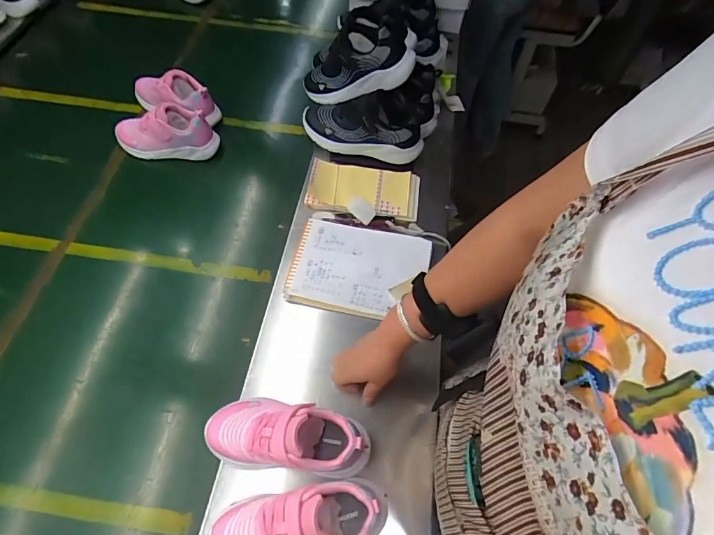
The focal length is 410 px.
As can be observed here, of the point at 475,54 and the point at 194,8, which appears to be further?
the point at 475,54

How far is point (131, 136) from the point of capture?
29.95 inches

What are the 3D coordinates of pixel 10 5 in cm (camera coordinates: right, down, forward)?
(-78.8, -59.6, 92.2)

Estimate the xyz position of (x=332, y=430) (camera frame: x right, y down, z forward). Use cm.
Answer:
(-3.0, 20.2, 50.3)

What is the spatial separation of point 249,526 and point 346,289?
323 millimetres

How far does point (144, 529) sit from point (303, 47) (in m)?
0.98

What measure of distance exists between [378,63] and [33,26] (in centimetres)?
90.2

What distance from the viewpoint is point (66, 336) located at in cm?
62.8

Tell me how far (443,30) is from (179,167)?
66.8 cm

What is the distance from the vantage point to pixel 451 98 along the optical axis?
860 millimetres

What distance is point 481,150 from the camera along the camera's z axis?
1572 mm

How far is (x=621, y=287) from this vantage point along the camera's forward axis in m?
0.20

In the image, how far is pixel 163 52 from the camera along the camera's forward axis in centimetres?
107.5

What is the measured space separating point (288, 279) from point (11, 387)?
42.1 cm

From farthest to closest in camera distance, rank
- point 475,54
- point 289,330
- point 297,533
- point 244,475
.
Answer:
1. point 475,54
2. point 289,330
3. point 244,475
4. point 297,533

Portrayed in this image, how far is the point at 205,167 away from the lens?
789 mm

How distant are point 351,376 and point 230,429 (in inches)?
6.19

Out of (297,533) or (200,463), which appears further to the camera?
(200,463)

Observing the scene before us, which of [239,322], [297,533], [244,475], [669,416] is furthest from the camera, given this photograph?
[239,322]

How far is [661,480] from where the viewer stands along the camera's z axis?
0.512 feet

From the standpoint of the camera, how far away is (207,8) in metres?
1.01

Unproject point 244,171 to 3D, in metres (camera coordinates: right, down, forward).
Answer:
(-0.223, -0.191, 0.804)

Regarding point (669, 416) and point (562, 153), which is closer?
point (669, 416)
